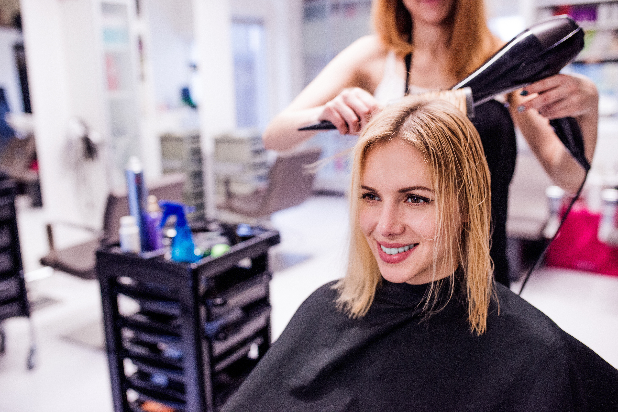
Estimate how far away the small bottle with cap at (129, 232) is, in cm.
161.1
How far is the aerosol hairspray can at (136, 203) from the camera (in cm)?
159.7
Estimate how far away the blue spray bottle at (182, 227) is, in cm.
149.6
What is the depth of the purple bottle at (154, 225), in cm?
161.5
